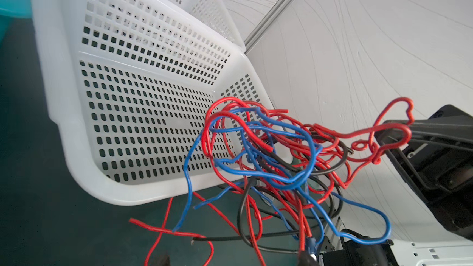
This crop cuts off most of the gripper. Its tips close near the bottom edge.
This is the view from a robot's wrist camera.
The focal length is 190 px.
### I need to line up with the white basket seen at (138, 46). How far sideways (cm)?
Left 14.4 centimeters

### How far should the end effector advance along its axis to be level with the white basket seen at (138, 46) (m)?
Approximately 0.273 meters

